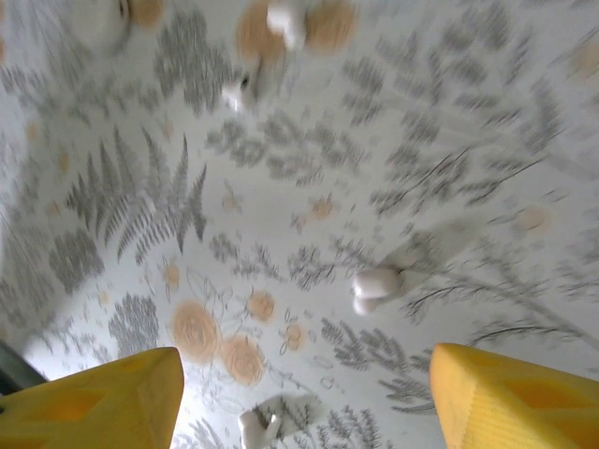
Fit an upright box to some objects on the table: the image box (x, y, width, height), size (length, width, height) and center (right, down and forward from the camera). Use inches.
small white object: [222, 74, 35, 39], [1.1, 0.6, 0.6], [-1.4, -2.9, 8.5] in

